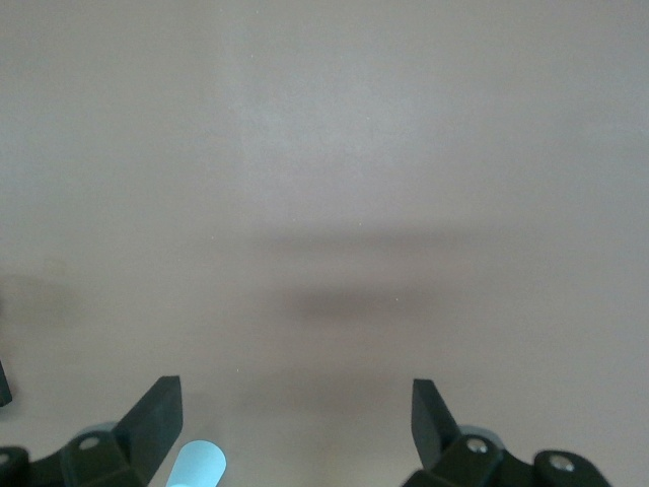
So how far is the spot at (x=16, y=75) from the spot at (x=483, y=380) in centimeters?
77.0

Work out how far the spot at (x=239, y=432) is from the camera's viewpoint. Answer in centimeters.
60.0

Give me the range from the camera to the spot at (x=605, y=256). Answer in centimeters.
53.4

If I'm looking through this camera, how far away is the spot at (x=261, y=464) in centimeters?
60.8

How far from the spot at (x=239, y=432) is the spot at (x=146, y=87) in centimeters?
51.4

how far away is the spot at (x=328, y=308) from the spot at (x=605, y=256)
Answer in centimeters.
39.0

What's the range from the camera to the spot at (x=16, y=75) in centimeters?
51.6

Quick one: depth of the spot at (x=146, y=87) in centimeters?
51.4

